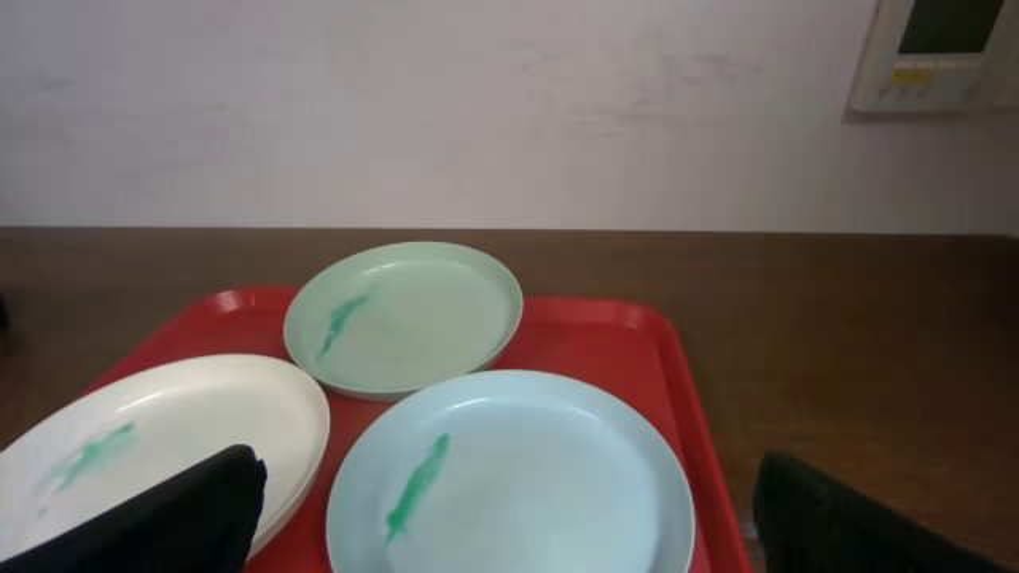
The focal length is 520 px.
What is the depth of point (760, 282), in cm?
50.5
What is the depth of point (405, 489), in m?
0.289
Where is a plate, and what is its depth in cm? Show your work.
Location: (511, 476)
Opposite edges: (339, 471), (682, 471)
Apparent size = 682 - 339 = 343 px
True size: about 18.7 cm
Depth = focal length * true size / apparent size = 520 * 18.7 / 343 = 28.3 cm
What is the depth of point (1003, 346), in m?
0.410
